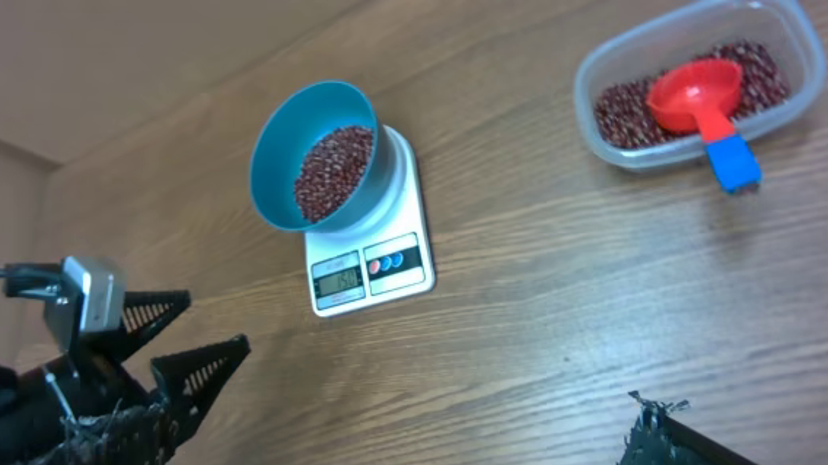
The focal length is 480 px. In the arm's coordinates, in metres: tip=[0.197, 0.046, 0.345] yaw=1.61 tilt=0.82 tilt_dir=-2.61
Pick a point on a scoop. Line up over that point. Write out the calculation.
Scoop: at (693, 99)
Where the gripper would land: (594, 402)
Gap right in the picture ≈ 0.104 m
Gap up in the picture ≈ 0.241 m
Picture right, in the arm's axes = (cos(yaw), sin(yaw)) = (cos(1.61), sin(1.61)) = (-0.039, 0.999)
Picture up, in the arm's axes = (-sin(yaw), cos(yaw)) = (-0.999, -0.039)
Move = gap right * picture right + gap up * picture up = 0.104 * (-0.039, 0.999) + 0.241 * (-0.999, -0.039) = (-0.245, 0.094) m
New position = tip + move = (0.197, 0.046) + (-0.245, 0.094) = (-0.048, 0.140) m
Distance to move = sqrt((-0.245)^2 + 0.094^2) = 0.262 m
Lined up to begin with (within 0.02 m)? 0.262 >= 0.02, so no
